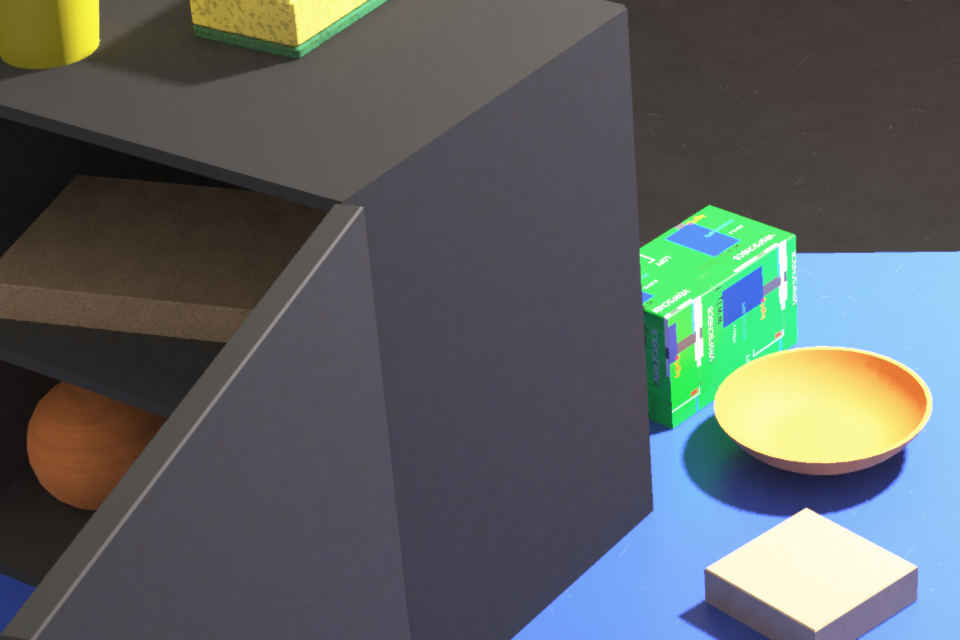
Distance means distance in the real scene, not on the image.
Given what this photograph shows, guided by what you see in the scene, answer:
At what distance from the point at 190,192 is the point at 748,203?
5.919ft

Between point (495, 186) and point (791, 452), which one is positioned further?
point (791, 452)

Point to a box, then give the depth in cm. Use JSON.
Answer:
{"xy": [152, 257], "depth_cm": 150.2}

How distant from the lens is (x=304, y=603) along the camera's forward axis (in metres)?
1.25

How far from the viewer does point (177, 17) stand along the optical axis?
4.775 feet

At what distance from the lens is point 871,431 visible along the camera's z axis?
1622mm

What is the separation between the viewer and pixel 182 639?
3.690 feet

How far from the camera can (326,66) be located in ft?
4.57

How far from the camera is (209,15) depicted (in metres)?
1.42

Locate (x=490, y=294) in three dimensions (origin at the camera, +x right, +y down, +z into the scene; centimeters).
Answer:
(0.5, -1.2, 138.6)

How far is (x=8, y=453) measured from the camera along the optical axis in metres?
1.63

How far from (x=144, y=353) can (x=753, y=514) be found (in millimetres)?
352

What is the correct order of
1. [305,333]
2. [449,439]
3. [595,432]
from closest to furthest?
[305,333], [449,439], [595,432]

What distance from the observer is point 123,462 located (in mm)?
1566

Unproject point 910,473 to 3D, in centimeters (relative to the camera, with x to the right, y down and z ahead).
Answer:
(24.1, 8.6, 159.0)

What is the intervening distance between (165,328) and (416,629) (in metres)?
0.21

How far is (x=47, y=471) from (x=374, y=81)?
0.34m
